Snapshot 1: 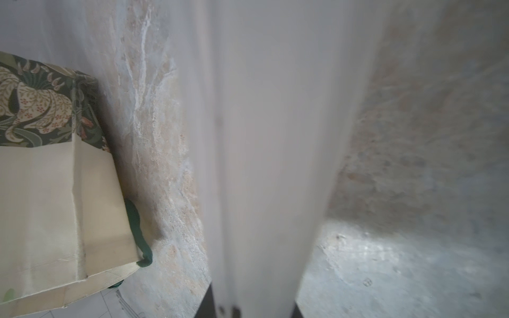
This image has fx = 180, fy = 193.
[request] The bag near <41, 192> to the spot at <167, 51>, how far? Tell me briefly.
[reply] About 0.194 meters apart.
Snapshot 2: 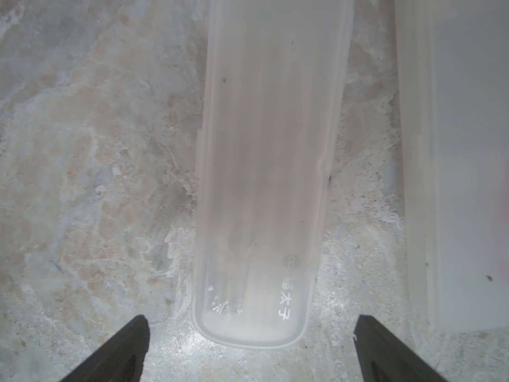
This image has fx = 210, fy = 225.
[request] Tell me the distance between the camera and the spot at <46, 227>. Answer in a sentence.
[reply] I'd estimate 0.143 meters.
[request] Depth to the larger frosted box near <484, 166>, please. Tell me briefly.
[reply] Close to 0.125 meters.
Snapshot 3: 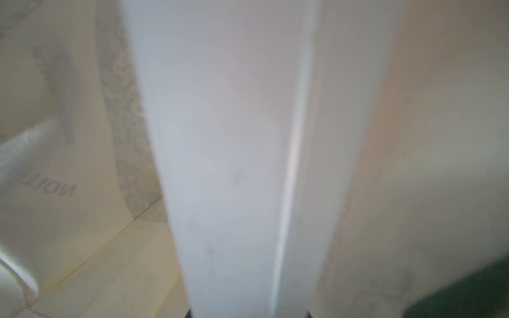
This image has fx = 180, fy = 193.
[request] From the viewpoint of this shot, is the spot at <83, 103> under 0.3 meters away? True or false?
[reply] True
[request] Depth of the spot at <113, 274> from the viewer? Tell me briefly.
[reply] Somewhere near 0.185 meters.
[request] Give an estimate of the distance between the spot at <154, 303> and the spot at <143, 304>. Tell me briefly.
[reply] Around 0.010 meters.
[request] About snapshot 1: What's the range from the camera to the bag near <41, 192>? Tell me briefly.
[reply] Roughly 0.188 meters from the viewpoint.
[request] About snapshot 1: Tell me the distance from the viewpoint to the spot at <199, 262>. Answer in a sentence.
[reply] The spot at <199, 262> sits about 0.217 meters away.
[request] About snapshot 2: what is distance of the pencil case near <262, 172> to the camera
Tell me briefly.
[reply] Depth: 0.141 meters.
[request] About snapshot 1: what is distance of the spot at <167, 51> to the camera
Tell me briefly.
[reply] Roughly 0.148 meters from the viewpoint.
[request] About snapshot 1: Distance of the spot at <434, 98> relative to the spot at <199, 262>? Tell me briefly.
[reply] Looks like 0.238 meters.
